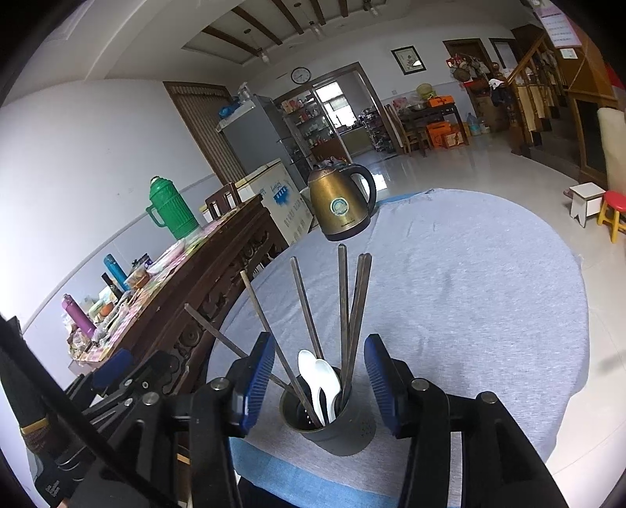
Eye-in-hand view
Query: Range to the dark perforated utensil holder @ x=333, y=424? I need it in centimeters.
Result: 18.6 cm.
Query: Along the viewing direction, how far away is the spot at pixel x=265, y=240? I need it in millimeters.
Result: 1014 mm.
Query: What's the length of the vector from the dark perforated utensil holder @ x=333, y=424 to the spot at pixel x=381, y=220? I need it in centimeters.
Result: 61.5 cm.
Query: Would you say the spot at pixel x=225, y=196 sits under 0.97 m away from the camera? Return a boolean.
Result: False
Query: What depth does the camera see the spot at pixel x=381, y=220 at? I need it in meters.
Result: 0.693 m.
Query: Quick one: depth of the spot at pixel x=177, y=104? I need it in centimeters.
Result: 193.4 cm.
